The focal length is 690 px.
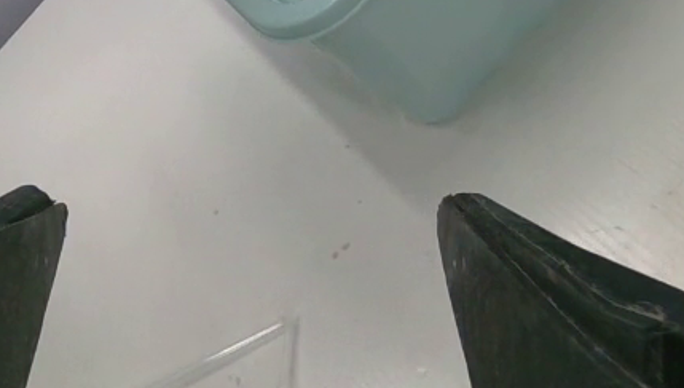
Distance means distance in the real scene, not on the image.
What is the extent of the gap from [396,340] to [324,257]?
62 millimetres

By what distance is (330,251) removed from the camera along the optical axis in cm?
38.5

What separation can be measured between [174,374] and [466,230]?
1.007 ft

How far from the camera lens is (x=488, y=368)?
0.419 ft

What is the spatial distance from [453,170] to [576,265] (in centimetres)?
26.5

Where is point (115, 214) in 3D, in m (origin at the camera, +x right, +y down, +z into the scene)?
(-0.162, 0.015, 0.481)

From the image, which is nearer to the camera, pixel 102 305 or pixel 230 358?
pixel 230 358

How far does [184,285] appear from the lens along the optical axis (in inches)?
16.75

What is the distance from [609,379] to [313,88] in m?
0.363

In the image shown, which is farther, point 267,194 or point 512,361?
point 267,194

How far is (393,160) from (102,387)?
0.227m

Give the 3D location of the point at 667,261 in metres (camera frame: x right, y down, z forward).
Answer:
(0.133, 0.026, 0.306)

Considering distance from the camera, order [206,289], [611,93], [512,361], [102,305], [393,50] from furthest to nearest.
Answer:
[102,305] → [206,289] → [611,93] → [393,50] → [512,361]

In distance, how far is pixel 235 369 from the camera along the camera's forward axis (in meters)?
0.385

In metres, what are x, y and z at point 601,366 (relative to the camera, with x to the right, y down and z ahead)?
(0.030, 0.020, 0.088)

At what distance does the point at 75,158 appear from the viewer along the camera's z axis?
52.7 centimetres

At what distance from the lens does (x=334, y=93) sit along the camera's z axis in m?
0.425

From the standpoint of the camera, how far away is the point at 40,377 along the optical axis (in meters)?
0.456

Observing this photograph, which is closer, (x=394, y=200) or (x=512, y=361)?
(x=512, y=361)

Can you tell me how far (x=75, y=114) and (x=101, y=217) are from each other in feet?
0.378

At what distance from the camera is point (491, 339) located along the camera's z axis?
0.124m

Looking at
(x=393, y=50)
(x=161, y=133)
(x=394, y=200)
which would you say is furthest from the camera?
(x=161, y=133)

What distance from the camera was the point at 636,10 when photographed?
352 mm
